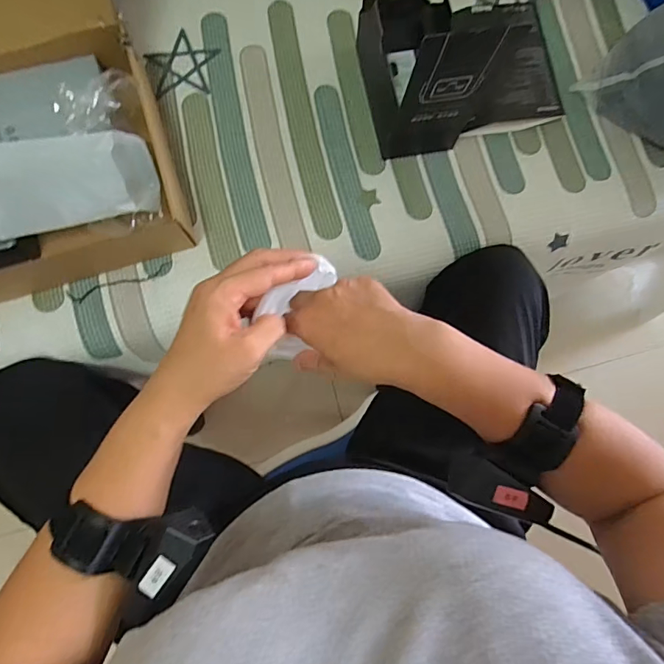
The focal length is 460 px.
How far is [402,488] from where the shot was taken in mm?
403

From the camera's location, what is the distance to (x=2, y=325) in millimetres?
565

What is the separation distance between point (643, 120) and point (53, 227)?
747 mm

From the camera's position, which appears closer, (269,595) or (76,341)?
(269,595)

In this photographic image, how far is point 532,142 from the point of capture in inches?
24.20

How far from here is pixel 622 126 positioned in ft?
2.020

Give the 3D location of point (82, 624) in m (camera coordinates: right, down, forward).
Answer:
(-0.153, 0.179, 0.289)

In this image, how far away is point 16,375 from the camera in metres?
0.537

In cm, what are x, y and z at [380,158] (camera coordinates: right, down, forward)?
(6.6, -23.3, 60.5)

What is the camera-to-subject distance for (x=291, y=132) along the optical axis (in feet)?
2.001

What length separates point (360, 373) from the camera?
0.314 meters

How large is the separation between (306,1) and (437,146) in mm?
283

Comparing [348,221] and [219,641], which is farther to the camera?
[348,221]

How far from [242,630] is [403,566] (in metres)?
0.088

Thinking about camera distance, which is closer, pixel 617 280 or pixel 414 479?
pixel 414 479

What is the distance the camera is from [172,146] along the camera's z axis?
1.967ft

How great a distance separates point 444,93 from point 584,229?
11.68 inches

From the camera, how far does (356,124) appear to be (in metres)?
0.612

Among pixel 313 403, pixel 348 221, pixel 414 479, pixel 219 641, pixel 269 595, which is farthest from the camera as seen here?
pixel 313 403

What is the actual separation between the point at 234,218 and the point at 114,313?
0.190 m

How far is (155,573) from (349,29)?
0.680 m

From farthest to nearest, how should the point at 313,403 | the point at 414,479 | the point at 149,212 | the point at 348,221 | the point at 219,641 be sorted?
the point at 313,403
the point at 348,221
the point at 149,212
the point at 414,479
the point at 219,641

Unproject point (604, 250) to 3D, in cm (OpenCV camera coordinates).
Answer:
(41.5, -12.4, 68.1)
